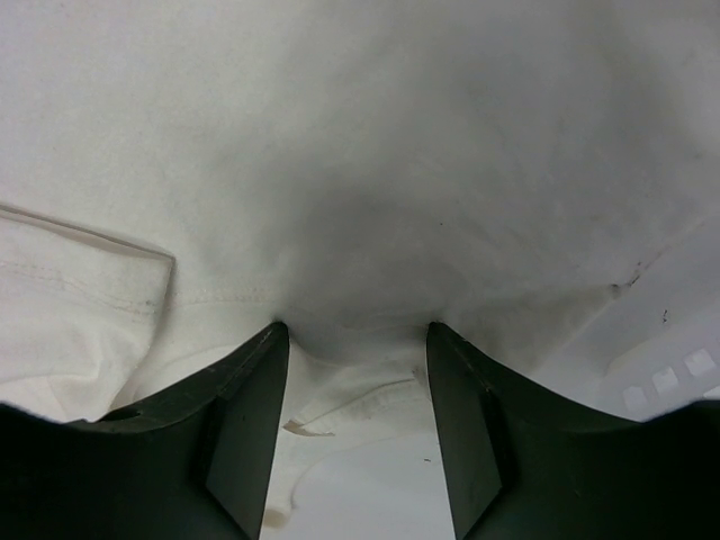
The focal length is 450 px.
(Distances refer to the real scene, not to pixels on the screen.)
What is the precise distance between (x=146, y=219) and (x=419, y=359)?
9.7 centimetres

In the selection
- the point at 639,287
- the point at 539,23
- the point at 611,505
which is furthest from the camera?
the point at 639,287

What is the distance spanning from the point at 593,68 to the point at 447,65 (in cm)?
3.0

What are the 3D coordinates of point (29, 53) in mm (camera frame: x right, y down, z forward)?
(-67, -44, 89)

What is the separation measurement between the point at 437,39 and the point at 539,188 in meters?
0.045

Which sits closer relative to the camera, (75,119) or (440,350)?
(75,119)

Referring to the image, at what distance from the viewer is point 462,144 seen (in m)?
0.103

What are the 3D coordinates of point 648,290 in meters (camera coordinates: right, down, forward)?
(0.089, 0.007, 0.134)

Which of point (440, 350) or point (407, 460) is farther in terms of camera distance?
point (407, 460)

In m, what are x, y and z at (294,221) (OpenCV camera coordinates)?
(-0.016, -0.013, 0.118)

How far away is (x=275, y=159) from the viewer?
0.347 ft

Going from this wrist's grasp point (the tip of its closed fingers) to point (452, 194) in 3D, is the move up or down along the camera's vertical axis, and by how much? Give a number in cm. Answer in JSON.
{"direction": "up", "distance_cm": 3.9}

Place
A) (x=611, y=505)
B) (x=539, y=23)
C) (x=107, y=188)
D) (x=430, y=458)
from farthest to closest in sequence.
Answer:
(x=430, y=458), (x=107, y=188), (x=539, y=23), (x=611, y=505)

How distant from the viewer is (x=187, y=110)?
0.098 metres

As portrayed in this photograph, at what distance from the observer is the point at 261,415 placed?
110 millimetres

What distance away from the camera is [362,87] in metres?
0.094

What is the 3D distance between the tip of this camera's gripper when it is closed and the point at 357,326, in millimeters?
6

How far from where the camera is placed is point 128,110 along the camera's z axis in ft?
0.320

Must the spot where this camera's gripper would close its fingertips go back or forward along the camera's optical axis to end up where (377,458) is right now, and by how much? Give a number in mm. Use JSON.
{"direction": "forward", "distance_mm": 58}

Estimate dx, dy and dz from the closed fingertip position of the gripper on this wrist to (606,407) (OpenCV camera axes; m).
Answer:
(0.098, 0.034, 0.023)

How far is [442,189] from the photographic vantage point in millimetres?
111

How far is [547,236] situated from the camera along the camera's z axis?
12.0 cm

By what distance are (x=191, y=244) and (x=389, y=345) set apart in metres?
0.071

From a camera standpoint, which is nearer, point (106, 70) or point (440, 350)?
point (106, 70)

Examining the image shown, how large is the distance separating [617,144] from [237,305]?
11.1 cm

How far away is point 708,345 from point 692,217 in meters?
0.058

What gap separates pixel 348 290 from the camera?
0.436 feet
